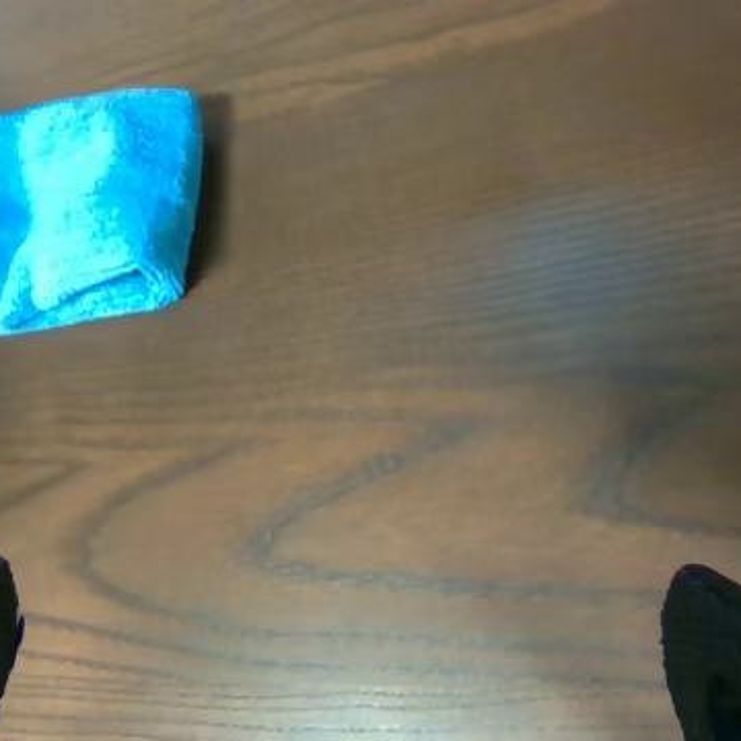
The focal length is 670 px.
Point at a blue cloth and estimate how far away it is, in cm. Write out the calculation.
Location: (58, 204)
Edges: (45, 103), (84, 319)
Size in pixels = √((84 - 45)² + (319 - 103)²) = 219 px
Actual size ≈ 11.8 cm
Distance = focal length · actual size / size in pixels = 670 · 11.8 / 219 = 36.1 cm
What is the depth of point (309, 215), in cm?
32.6
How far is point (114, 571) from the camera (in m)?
0.307
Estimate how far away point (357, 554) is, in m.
0.266
